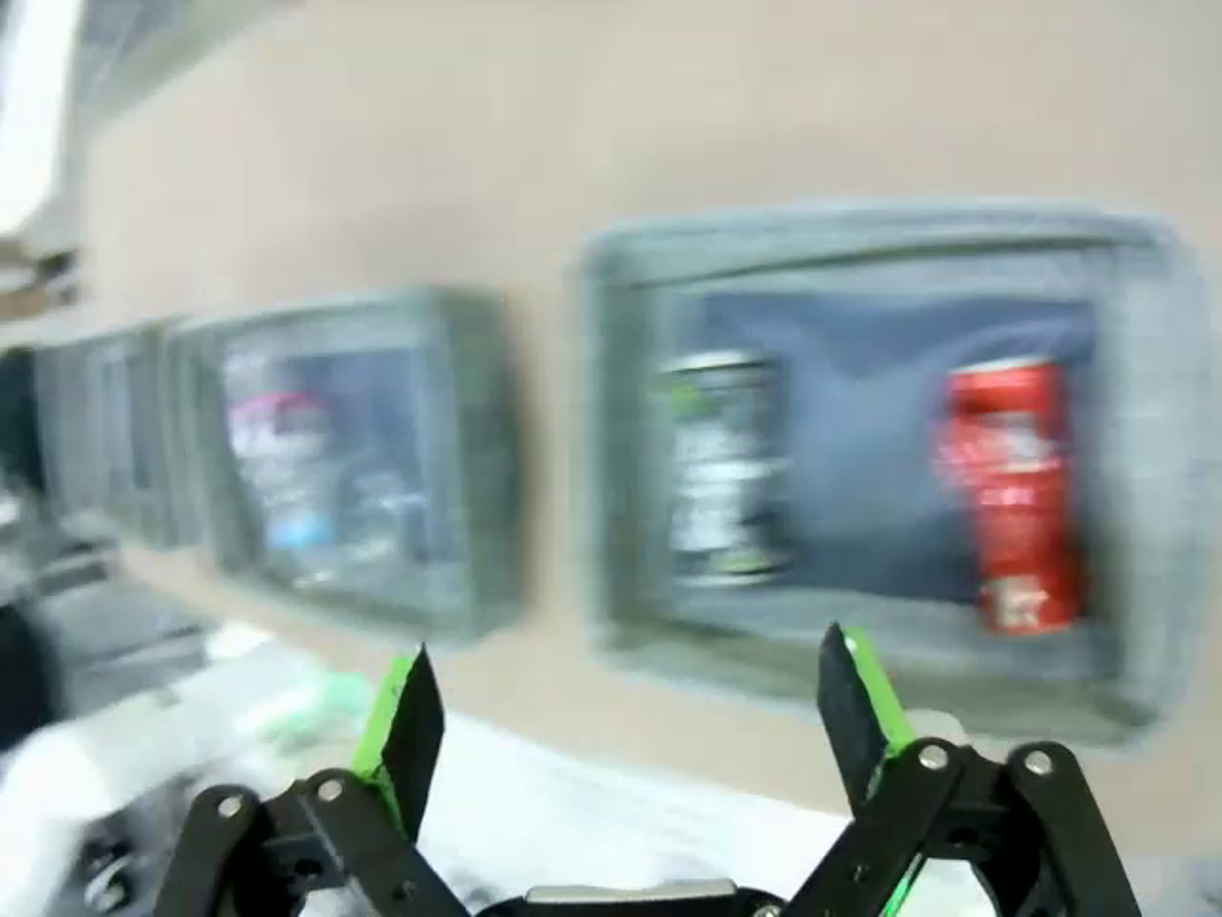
(1) If someone meant to list the crushed red can seen at <1003, 449> and the crushed dark can seen at <728, 467> from left to right but mistakenly went right to left, which would they name first, the crushed dark can seen at <728, 467> or the crushed red can seen at <1003, 449>?
Solution: The crushed red can.
(2) To push the crushed red can seen at <1003, 449> off the farther of the photo's left and right edges, which side of it do I poke, left or right?
Solution: Right.
